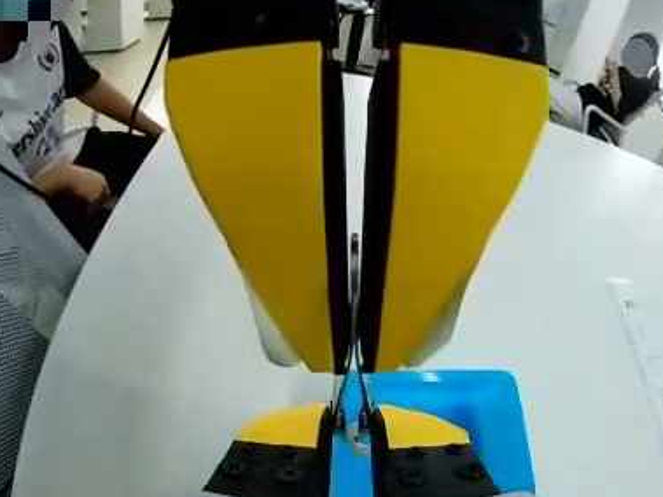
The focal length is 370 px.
Question: Depth to the spot at [181, 193], please. Use m.
Answer: 0.365

Question: Determine the distance from the spot at [181, 193] to the spot at [431, 480]. Use m.
Answer: 0.364

Question: Distance of the spot at [609, 168] from the lens? Use m.
Answer: 0.592

Question: How much distance lies between the spot at [390, 377] and the spot at [270, 74], point to point? Use m.
Answer: 0.200

Question: What's nearer the camera in this picture, the spot at [431, 480] or the spot at [132, 13]?
Answer: spot at [431, 480]

Question: Give the range difference of the spot at [390, 377] relative to the spot at [270, 74]. Use m.
Answer: 0.169

Question: How far back from the lens is the spot at [219, 90]? Use m.
Answer: 0.042

Question: What's the straight distance from the spot at [609, 168] over to the spot at [219, 90]? Use m.
Answer: 0.814

